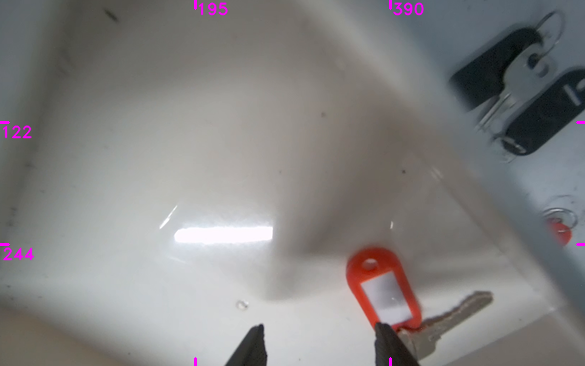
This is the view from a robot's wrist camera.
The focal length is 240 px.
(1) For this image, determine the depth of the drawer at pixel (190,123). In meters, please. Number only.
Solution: 0.094
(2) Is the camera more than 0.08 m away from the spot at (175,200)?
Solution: Yes.
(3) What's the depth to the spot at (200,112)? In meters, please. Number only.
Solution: 0.093
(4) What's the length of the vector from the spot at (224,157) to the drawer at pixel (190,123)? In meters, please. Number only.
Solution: 0.016
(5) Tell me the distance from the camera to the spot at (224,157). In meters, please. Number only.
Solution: 0.098
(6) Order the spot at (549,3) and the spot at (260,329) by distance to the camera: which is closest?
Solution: spot at (260,329)
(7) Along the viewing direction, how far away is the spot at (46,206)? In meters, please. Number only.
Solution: 0.102
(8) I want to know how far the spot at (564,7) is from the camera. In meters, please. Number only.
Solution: 0.109
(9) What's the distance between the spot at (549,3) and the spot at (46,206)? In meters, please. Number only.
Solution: 0.237
